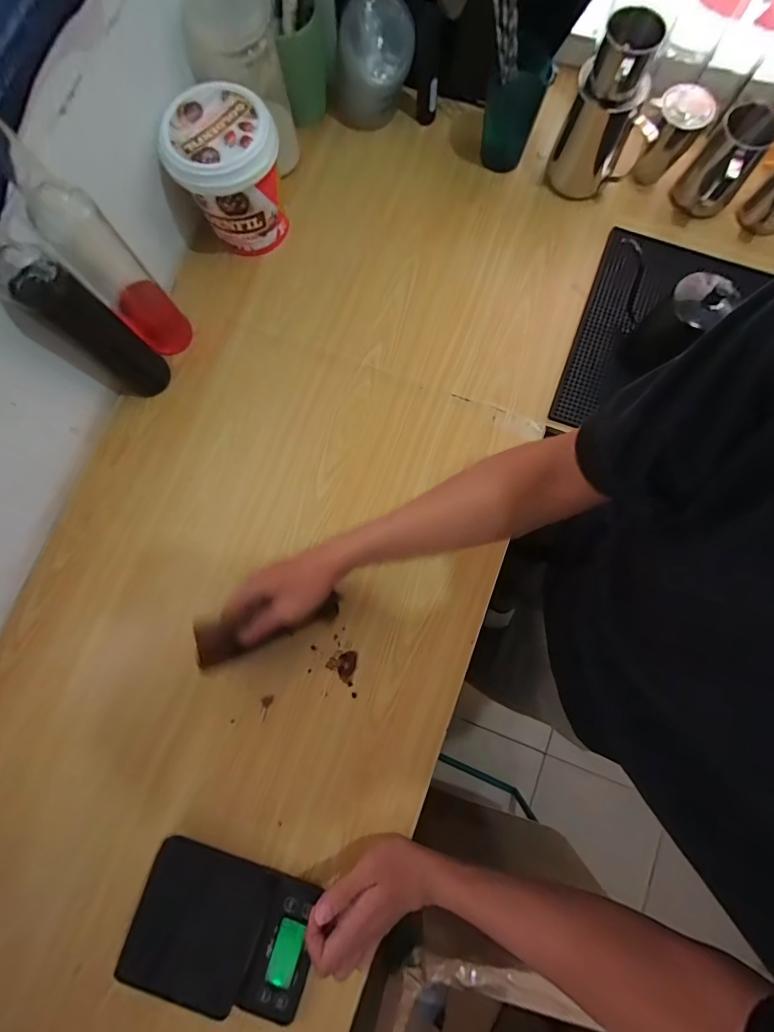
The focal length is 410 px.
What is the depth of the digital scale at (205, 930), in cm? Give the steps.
Edges: (137, 905), (309, 968)
Actual size ≈ 19.3 cm
Size in the image = √((309 - 137)² + (968 - 905)²) = 183 px
Depth = focal length × actual size / size in the image = 410 × 19.3 / 183 = 43.2 cm
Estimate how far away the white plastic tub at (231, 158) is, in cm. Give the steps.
Edges: (175, 97), (286, 238)
Actual size ≈ 23.1 cm
Size in the image = √((286 - 175)² + (238 - 97)²) = 179 px
Depth = focal length × actual size / size in the image = 410 × 23.1 / 179 = 52.9 cm
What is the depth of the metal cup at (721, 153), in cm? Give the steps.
Edges: (768, 105), (686, 215)
Actual size ≈ 17.8 cm
Size in the image = √((768 - 686)² + (215 - 105)²) = 137 px
Depth = focal length × actual size / size in the image = 410 × 17.8 / 137 = 53.3 cm
